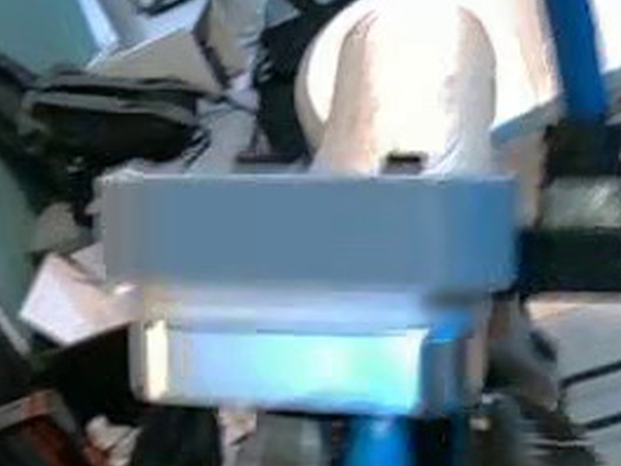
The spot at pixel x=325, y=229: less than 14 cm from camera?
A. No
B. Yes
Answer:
B
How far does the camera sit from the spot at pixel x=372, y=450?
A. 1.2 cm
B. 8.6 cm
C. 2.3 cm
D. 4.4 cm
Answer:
B
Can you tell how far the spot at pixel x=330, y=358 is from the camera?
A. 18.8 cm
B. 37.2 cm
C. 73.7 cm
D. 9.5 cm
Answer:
D
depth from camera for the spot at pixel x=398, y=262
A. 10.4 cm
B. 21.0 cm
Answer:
A
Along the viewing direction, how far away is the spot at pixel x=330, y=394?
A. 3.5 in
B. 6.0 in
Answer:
A
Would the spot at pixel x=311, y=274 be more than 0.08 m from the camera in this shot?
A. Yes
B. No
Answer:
A
